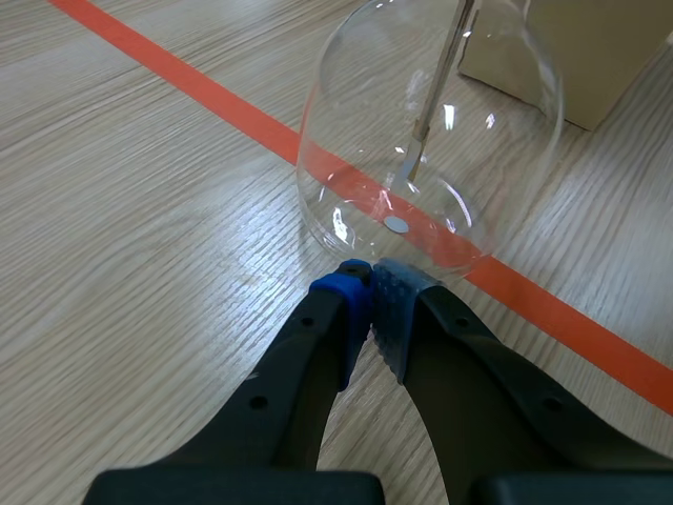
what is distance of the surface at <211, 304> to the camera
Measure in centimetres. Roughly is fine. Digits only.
16
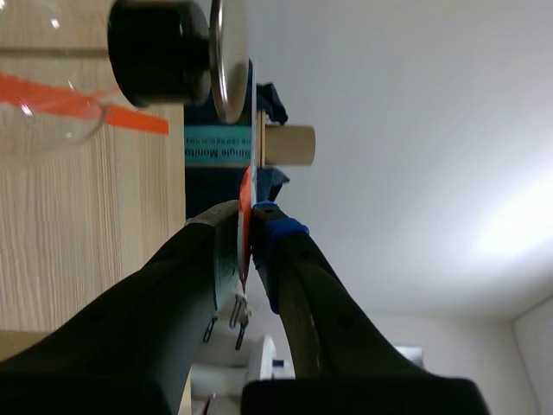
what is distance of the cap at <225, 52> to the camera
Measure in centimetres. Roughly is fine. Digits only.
11
